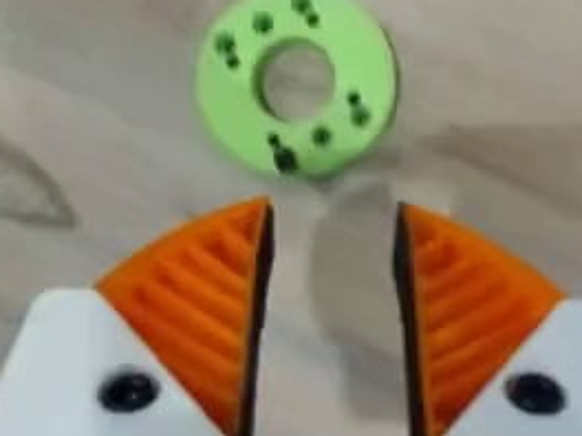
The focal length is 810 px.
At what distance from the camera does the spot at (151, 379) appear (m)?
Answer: Around 0.142 m.
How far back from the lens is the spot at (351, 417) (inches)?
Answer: Close to 15.2 in.
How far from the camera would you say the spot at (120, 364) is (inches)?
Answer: It's about 5.7 in away.
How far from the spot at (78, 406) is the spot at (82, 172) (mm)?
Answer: Best guess: 267 mm.
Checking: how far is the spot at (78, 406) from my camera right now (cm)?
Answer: Close to 13.7 cm.
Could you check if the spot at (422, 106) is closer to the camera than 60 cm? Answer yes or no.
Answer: yes
